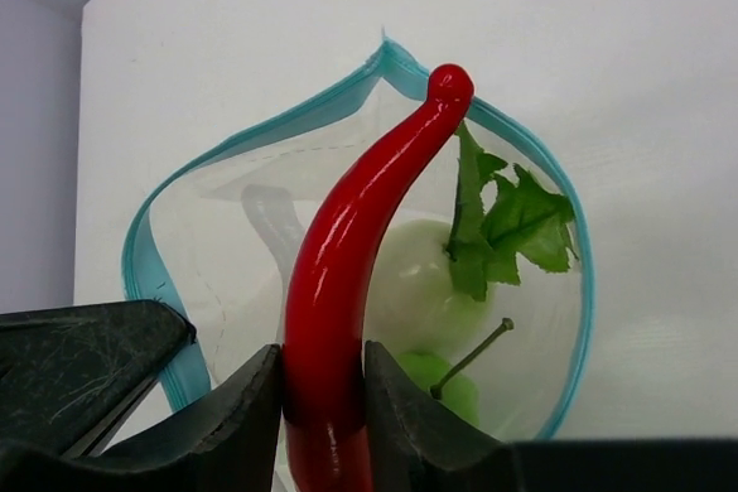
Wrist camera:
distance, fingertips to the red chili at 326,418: 2 centimetres
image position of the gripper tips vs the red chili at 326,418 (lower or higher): higher
